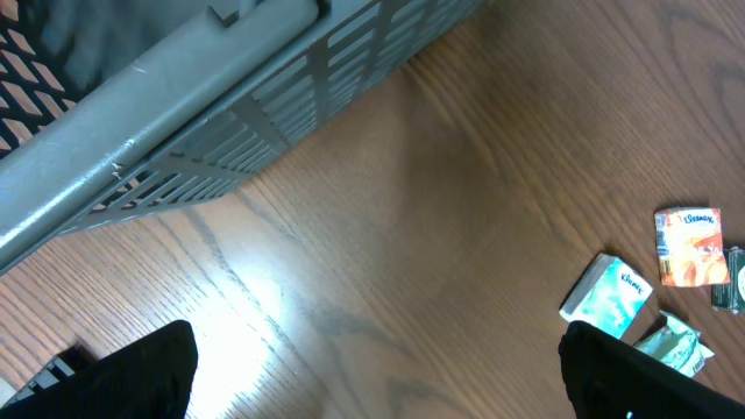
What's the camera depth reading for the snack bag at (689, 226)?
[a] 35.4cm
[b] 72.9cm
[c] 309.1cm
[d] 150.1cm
a
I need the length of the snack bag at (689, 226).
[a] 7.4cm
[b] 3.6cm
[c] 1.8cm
a
